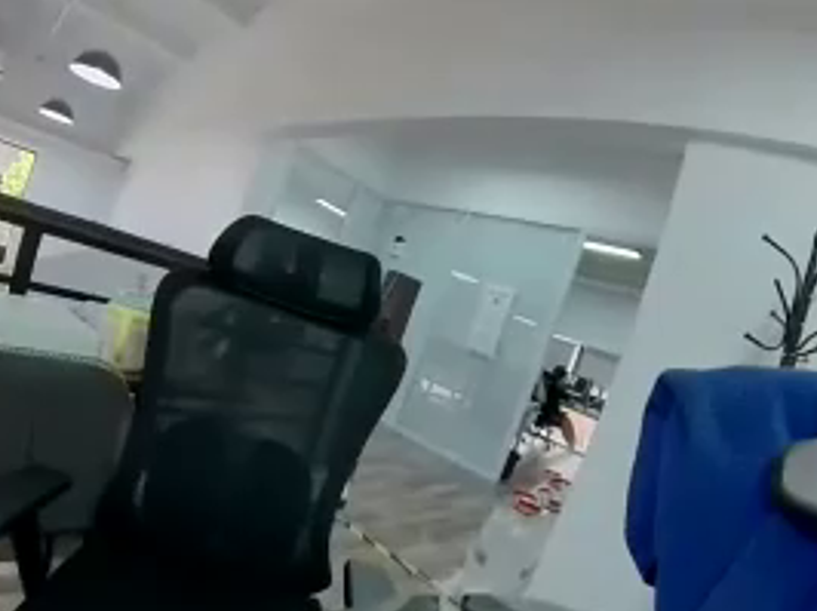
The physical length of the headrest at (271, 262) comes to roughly 14 inches.
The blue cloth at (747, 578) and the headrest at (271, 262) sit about 37 inches from each other.
